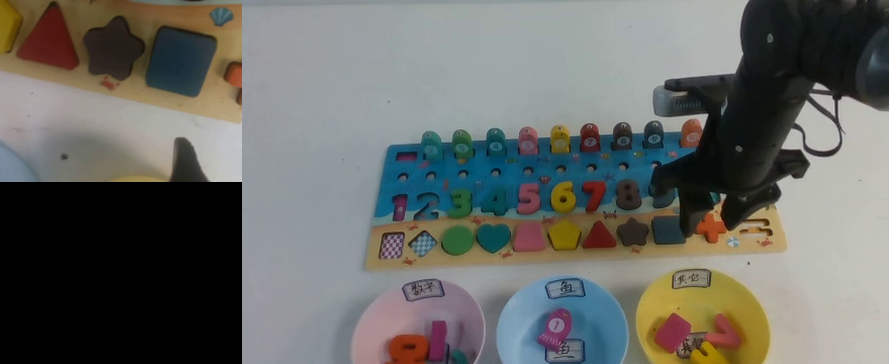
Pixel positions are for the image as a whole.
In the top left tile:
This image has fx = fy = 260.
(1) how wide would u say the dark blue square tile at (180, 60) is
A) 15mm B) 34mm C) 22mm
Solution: B
